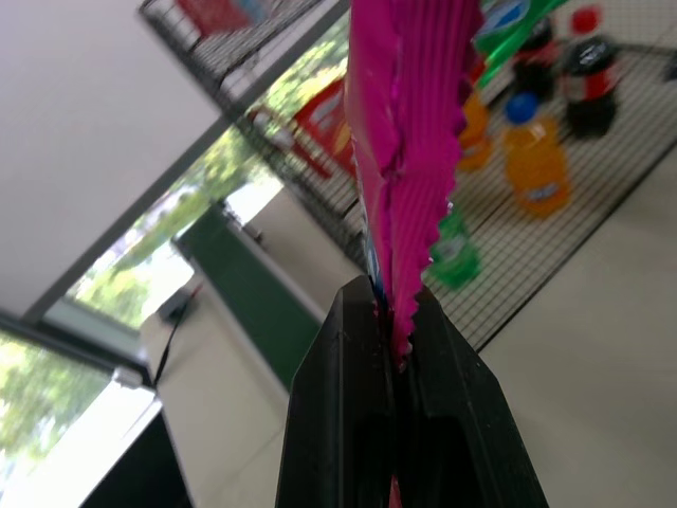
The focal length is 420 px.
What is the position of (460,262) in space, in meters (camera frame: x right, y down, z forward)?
(0.138, 0.008, 0.473)

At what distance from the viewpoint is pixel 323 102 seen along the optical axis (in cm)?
45.4

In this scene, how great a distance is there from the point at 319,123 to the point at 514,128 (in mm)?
203

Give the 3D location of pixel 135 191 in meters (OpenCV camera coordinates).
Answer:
(-0.389, -0.124, 0.795)

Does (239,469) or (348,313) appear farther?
(239,469)

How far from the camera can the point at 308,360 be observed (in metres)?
0.069

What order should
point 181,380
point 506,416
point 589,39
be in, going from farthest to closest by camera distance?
point 181,380
point 589,39
point 506,416

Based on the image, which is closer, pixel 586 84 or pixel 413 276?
pixel 413 276

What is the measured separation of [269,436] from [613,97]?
0.596 meters

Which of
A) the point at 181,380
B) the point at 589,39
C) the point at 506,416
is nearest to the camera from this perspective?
the point at 506,416

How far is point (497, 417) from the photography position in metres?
0.062

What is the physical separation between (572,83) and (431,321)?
512 millimetres

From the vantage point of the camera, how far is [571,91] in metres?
0.478

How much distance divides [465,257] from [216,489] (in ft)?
1.467

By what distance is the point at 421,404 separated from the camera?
6.0 centimetres

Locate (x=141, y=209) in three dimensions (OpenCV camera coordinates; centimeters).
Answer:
(-38.5, -9.1, 80.9)

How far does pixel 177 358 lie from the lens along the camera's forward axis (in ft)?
2.439

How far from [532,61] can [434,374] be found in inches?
22.81

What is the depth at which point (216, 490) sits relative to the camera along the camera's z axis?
55.5 cm

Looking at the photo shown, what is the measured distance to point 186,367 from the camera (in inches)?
28.18

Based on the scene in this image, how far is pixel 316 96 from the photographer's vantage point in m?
0.469

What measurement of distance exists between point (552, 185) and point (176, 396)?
642mm
